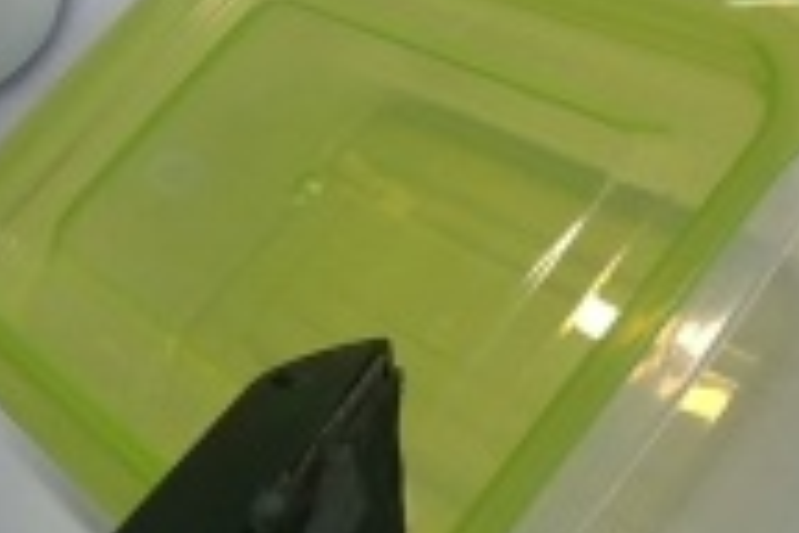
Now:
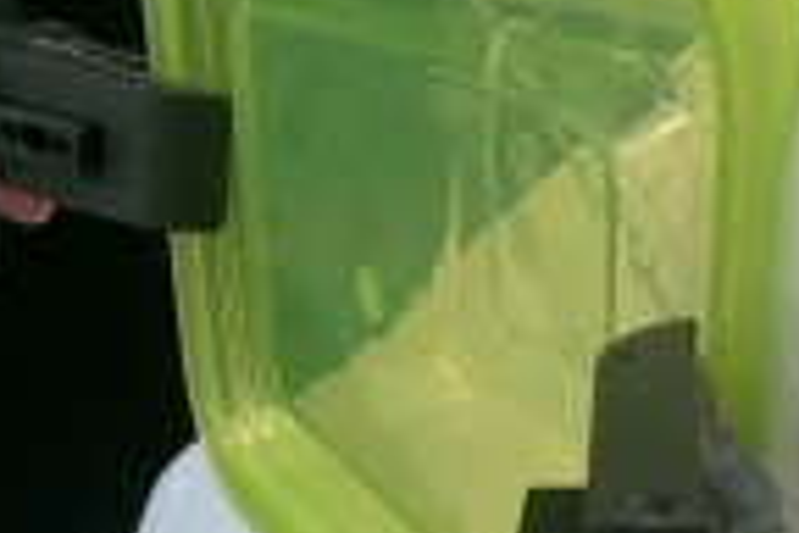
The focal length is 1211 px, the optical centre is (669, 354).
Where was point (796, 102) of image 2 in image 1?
moved
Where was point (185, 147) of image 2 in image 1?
moved
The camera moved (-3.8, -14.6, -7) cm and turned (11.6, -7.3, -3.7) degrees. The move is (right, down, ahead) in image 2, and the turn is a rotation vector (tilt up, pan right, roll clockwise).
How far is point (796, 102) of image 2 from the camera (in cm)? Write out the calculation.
In image 1: it moved, so can't triangulate
Depth by eye ≈ 8.0 cm
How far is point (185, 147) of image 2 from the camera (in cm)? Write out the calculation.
In image 1: it moved, so can't triangulate
Depth by eye ≈ 19.7 cm
